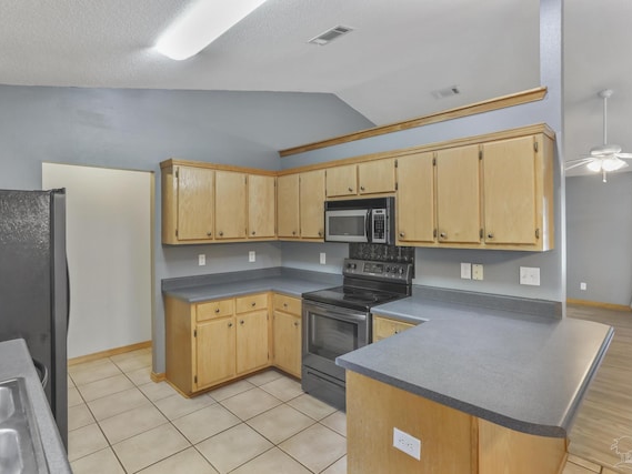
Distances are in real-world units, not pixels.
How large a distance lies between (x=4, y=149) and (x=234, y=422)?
8.85ft

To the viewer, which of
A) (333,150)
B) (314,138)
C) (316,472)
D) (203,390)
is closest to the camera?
(316,472)

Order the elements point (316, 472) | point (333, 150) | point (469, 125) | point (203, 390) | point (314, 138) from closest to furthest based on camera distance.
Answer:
point (316, 472)
point (469, 125)
point (203, 390)
point (333, 150)
point (314, 138)

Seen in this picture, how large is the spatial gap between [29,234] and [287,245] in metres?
2.85

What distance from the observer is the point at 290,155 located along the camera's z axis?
4.38 metres

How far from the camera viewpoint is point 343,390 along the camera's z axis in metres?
2.92

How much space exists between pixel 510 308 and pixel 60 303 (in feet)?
9.10

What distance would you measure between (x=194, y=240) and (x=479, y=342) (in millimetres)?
2601

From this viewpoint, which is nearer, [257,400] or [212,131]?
[257,400]

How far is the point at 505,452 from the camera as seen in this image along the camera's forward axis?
4.76 feet

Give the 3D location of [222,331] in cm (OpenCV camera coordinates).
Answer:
(-85, 86, 332)

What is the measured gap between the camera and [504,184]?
2344 millimetres

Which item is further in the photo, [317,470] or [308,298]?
[308,298]

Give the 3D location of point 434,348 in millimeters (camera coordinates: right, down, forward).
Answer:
(588, 550, 1788)

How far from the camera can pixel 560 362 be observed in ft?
5.26

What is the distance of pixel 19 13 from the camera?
1669 mm

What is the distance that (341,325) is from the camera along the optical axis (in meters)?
2.97

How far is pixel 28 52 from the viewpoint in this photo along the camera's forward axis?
2121mm

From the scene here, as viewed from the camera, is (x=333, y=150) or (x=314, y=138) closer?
(x=333, y=150)

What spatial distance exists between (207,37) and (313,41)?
922mm

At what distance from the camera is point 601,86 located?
386cm

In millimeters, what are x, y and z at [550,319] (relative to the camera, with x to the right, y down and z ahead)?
(1535, 539, 2362)

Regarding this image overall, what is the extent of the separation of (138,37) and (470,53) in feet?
9.39
